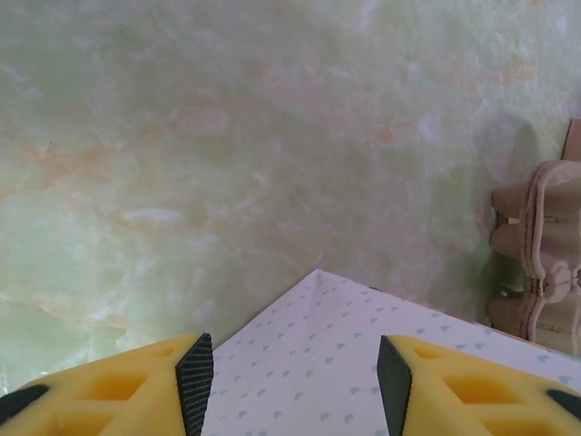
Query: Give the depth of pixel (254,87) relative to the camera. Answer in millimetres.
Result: Approximately 211 millimetres.
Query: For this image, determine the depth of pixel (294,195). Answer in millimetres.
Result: I'd say 230 millimetres.
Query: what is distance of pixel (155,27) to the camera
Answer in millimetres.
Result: 181 millimetres, roughly.
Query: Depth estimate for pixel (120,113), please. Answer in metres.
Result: It's roughly 0.176 metres from the lens.
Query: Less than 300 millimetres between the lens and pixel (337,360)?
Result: yep
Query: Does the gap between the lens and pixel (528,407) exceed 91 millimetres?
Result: nope
